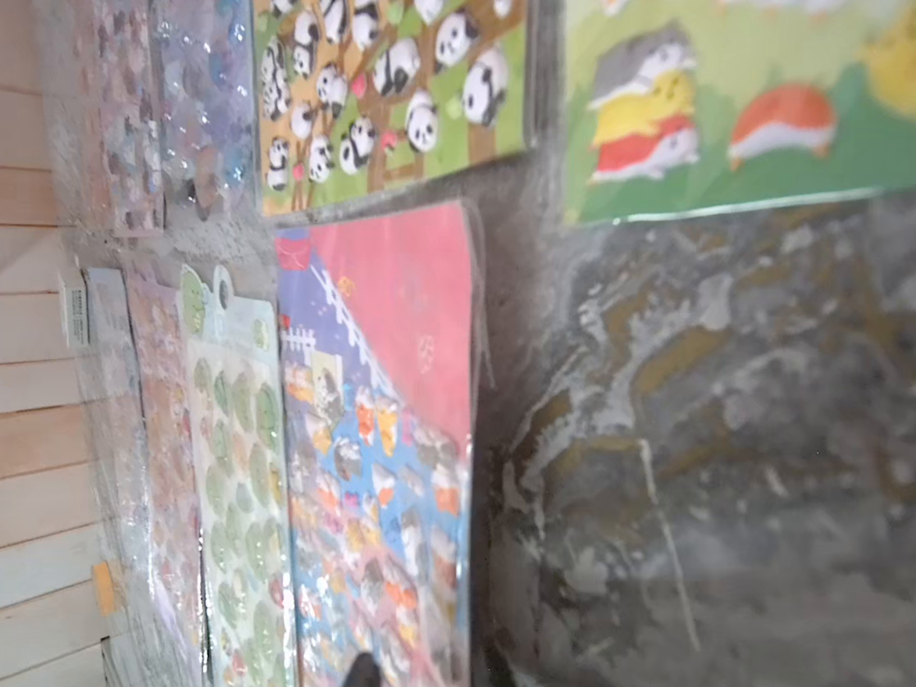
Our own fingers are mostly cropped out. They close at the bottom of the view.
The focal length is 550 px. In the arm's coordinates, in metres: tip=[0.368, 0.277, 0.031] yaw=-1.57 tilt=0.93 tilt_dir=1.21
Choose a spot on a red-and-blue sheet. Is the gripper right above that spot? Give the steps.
Red-and-blue sheet: pixel (383, 362)
Going straight down, the gripper lands at: (479, 658)
Error right in the image ≈ -0.033 m
Error up in the image ≈ 0.047 m
Image right, in the arm's axes = (cos(yaw), sin(yaw)) = (cos(-1.57), sin(-1.57)) = (0.001, -1.000)
Image up, in the arm's axes = (-sin(yaw), cos(yaw)) = (1.000, 0.001)
Move = error right × image right + error up × image up = -0.033 × (0.001, -1.000) + 0.047 × (1.000, 0.001) = (0.047, 0.033) m
New position = tip + move = (0.368, 0.277) + (0.047, 0.033) = (0.415, 0.310) m
Length of the move = √(0.047² + 0.033²) = 0.057 m
Lined up (within 0.02 m)? 0.057 ≥ 0.02, so no
